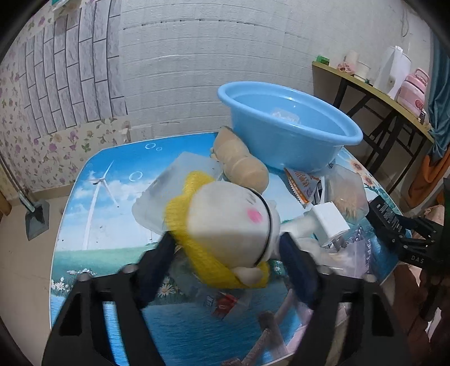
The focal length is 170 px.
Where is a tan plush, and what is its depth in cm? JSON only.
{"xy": [239, 160], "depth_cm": 19.8}
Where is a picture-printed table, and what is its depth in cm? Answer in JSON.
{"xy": [118, 180], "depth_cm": 21.9}
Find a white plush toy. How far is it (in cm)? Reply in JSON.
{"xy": [225, 222], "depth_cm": 10.0}
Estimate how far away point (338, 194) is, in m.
0.206
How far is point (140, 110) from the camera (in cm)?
63.7
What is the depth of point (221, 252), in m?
0.097
